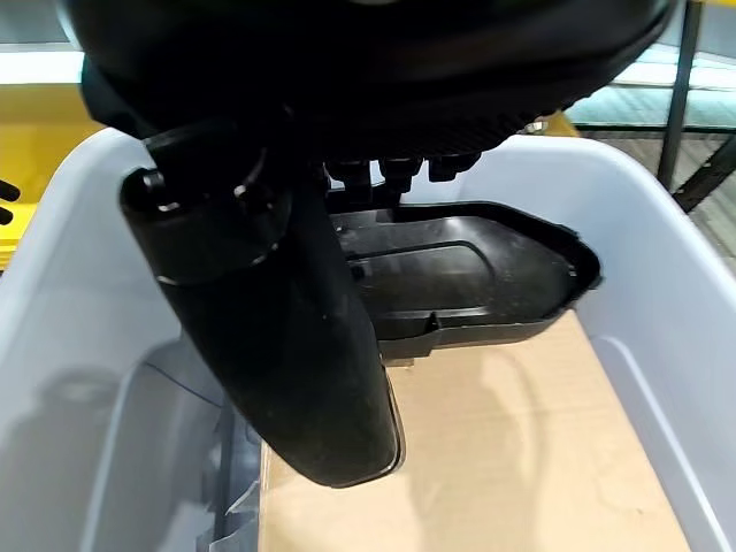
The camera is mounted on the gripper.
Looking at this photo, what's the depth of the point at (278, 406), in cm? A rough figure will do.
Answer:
7cm.
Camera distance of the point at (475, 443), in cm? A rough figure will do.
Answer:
21cm.
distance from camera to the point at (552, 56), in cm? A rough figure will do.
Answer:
5cm.
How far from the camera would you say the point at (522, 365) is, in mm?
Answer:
237mm.
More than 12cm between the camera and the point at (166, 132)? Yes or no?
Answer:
No.
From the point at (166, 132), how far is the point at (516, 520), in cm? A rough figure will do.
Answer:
24cm.
